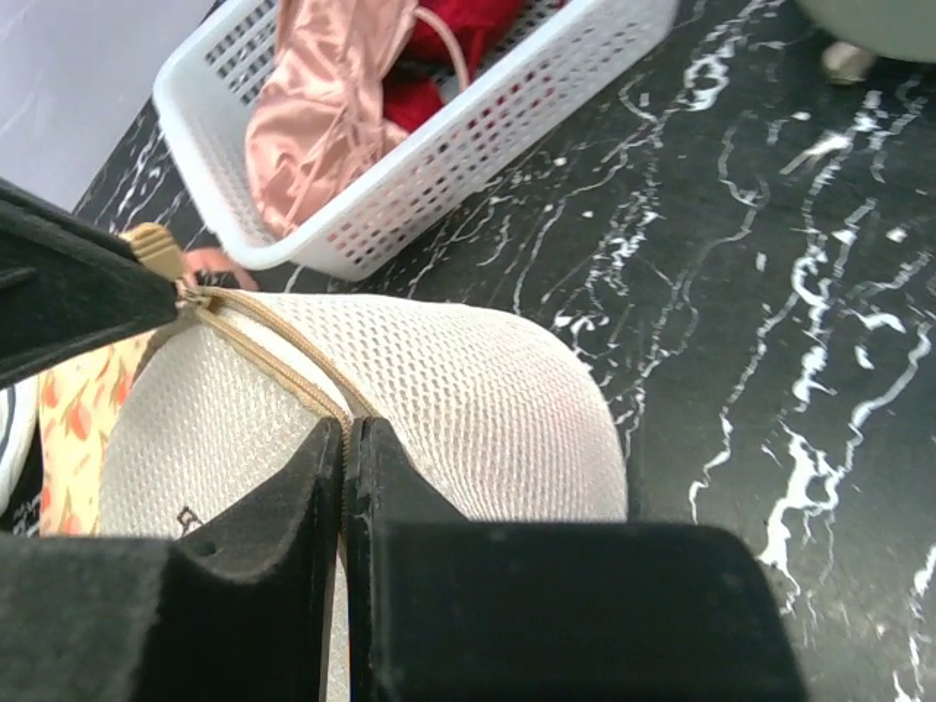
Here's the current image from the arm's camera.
At what distance from the camera does the white lattice basket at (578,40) appear? Answer in a sentence. The white lattice basket sits about 35.7 cm away.
to reach the white lattice basket do the jaws go right? (yes/no) Yes
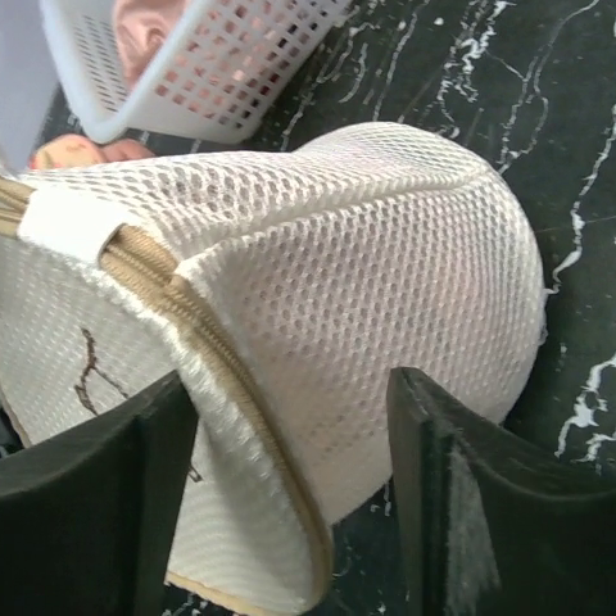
At what distance from the camera does the white lattice basket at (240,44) appear? Answer in a sentence. The white lattice basket sits about 33.2 cm away.
to reach the white lattice basket do the jaws go right? (yes/no) No
